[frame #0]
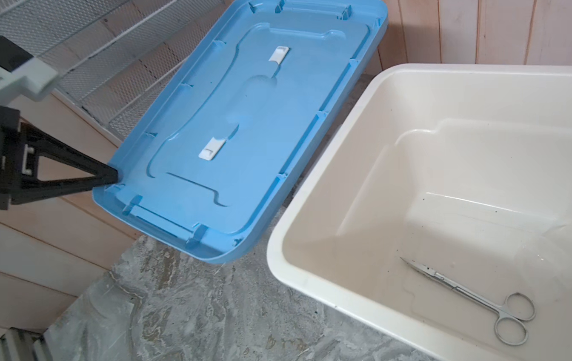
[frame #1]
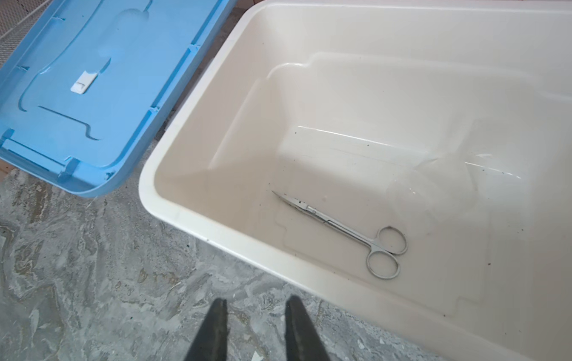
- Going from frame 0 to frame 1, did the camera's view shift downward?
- yes
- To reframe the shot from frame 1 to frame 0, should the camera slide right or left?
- left
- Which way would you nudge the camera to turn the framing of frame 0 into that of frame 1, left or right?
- right
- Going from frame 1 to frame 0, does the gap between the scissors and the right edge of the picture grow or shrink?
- shrink
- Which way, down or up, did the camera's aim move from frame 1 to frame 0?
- up
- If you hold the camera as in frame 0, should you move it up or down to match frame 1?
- down
